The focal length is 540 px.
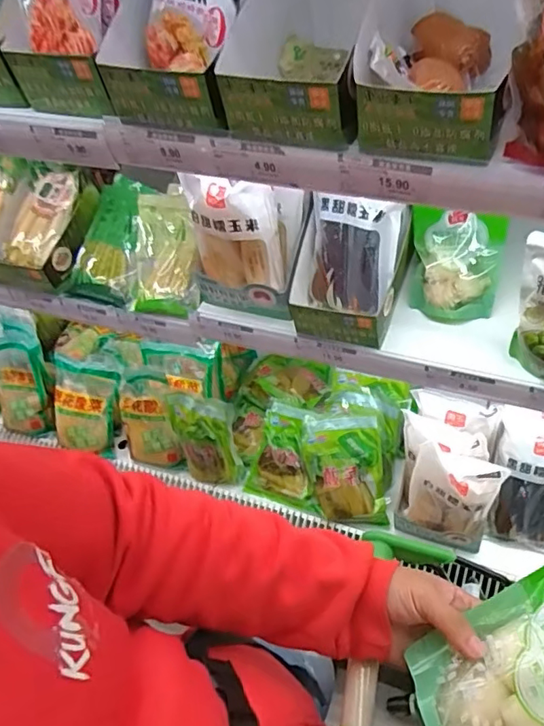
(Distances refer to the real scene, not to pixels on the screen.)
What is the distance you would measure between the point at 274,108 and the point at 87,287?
0.567 m

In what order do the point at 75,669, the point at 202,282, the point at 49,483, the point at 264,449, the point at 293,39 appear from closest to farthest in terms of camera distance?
the point at 75,669 < the point at 49,483 < the point at 293,39 < the point at 202,282 < the point at 264,449

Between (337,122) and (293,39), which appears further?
(293,39)

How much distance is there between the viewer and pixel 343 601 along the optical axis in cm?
41.2

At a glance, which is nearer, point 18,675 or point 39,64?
point 18,675

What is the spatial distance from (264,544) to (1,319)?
1064 mm

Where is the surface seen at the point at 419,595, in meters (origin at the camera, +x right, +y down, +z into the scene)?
(0.116, 0.180, 0.393)

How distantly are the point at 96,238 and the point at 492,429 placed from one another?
0.764m

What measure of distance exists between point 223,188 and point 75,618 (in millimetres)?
570

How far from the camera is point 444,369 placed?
0.730 m

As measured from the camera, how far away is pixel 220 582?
0.414 meters

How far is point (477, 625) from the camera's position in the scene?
394mm

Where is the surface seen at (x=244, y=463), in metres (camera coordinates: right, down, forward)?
(-0.044, 0.209, 1.100)

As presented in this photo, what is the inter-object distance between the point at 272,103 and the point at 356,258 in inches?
10.90

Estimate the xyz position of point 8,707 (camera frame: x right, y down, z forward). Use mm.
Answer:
(-98, 133, 219)

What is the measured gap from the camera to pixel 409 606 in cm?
39.5

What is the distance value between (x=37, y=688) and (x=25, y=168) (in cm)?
101.7

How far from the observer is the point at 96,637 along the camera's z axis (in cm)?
28.0

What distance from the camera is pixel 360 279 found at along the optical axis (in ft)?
2.591

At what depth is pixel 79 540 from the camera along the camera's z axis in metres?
0.365

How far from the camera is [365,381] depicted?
1064 mm

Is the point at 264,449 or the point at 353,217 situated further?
the point at 264,449

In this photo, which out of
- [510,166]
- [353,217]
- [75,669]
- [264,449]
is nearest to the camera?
[75,669]
